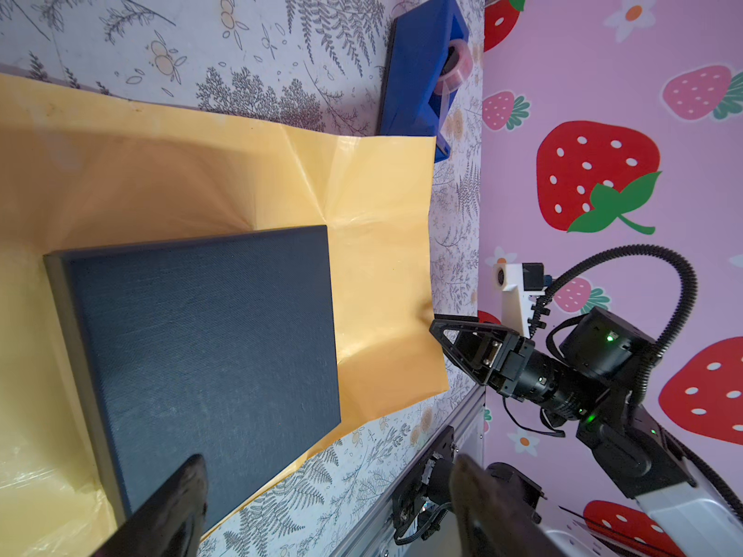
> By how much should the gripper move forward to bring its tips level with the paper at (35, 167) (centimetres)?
10.0 centimetres
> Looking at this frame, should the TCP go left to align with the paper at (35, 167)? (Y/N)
Y
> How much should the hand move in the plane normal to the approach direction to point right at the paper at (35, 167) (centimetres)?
14.0 centimetres left and 7.1 centimetres up
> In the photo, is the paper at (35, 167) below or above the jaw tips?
above
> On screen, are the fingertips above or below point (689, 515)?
above
